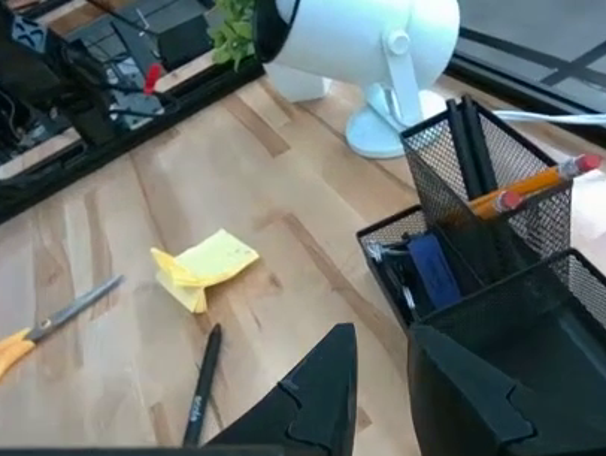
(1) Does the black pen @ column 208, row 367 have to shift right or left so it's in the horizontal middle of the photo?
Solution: Right
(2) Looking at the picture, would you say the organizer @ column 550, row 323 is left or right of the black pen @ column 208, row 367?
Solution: Right
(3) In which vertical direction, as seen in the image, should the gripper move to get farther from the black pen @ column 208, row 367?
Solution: Up
